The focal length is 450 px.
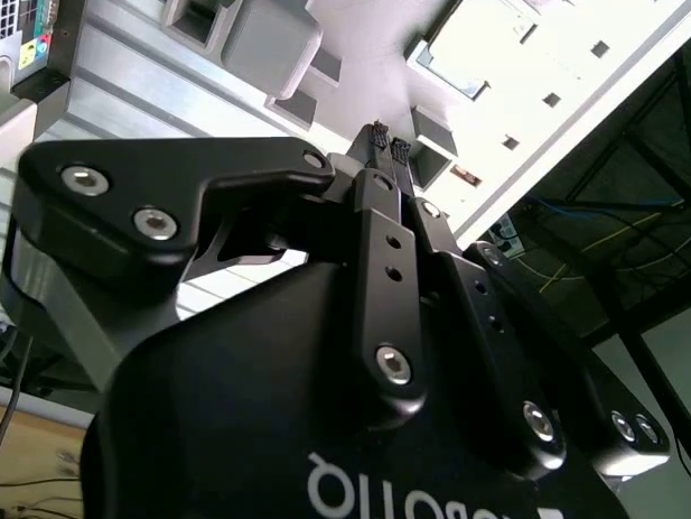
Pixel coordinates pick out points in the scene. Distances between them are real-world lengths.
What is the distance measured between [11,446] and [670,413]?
1580 millimetres

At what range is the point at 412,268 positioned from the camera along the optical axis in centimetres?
9.8

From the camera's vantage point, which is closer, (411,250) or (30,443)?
(411,250)

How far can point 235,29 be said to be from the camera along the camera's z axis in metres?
0.15

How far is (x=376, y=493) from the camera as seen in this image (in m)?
0.06

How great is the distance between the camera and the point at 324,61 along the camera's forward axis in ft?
0.90

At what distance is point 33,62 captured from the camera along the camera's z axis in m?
0.27

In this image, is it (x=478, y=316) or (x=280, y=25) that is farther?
(x=280, y=25)

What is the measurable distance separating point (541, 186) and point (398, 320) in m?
1.35

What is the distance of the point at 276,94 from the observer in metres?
0.17

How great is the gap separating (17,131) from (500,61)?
11.61 inches

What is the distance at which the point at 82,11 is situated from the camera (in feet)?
0.85

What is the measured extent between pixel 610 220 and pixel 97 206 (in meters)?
1.56

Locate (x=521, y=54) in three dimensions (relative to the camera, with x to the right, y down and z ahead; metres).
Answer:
(0.110, -0.128, 0.276)

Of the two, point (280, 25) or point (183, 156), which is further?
point (280, 25)

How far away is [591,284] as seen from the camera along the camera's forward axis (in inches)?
59.24

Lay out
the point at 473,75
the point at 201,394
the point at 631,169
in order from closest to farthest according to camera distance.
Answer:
1. the point at 201,394
2. the point at 473,75
3. the point at 631,169

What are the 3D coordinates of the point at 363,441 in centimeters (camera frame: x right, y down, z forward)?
(0.3, 2.8, 6.7)

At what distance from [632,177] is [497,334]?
1.43 meters

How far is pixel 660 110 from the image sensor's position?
3.695ft

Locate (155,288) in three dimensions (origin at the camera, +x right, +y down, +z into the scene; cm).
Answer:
(-3.2, 0.5, 7.4)

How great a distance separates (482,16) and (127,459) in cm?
29.1

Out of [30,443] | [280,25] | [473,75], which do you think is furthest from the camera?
[30,443]
